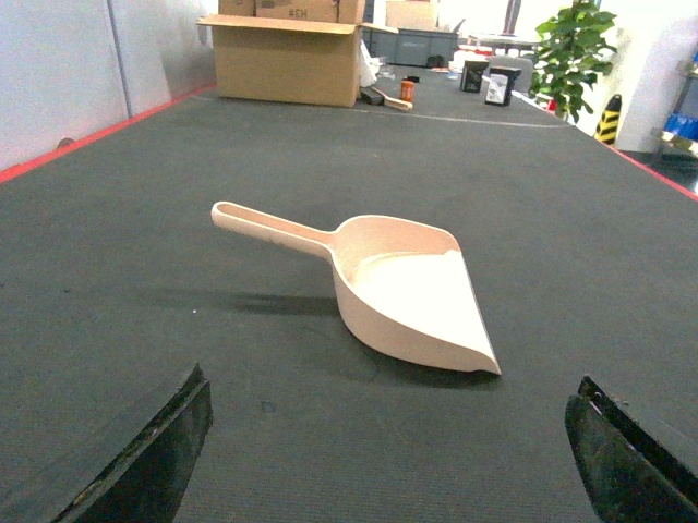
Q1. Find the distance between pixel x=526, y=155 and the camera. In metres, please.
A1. 1.067

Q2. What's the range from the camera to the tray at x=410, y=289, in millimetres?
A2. 498

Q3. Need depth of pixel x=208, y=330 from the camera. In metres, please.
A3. 0.431

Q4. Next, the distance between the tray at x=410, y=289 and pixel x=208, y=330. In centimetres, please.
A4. 21.9

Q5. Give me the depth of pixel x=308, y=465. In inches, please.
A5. 12.1

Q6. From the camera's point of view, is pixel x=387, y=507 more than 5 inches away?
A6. yes

